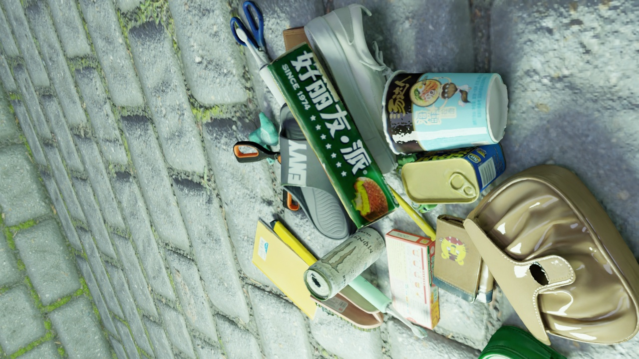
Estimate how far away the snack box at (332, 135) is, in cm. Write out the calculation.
Edge pixels: (287, 51), (378, 218)
Actual size across the view ≈ 25.8 cm
Size in pixels = √((378 - 287)² + (218 - 51)²) = 190 px
Focal length ≈ 460 px
Depth = focal length × actual size / size in pixels = 460 × 25.8 / 190 = 62.5 cm
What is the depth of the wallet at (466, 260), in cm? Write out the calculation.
Edge pixels: (463, 219), (463, 299)
Actual size across the view ≈ 11.4 cm
Size in pixels = 299 - 219 = 80 px
Depth = focal length × actual size / size in pixels = 460 × 11.4 / 80 = 65.5 cm
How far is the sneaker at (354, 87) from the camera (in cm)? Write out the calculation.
Edge pixels: (326, 13), (395, 168)
Actual size across the view ≈ 23.3 cm
Size in pixels = √((395 - 326)² + (168 - 13)²) = 170 px
Depth = focal length × actual size / size in pixels = 460 × 23.3 / 170 = 63.0 cm
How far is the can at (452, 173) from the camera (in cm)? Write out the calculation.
Edge pixels: (402, 181), (505, 168)
Actual size across the view ≈ 13.1 cm
Size in pixels = √((505 - 402)² + (181 - 168)²) = 104 px
Depth = focal length × actual size / size in pixels = 460 × 13.1 / 104 = 57.9 cm
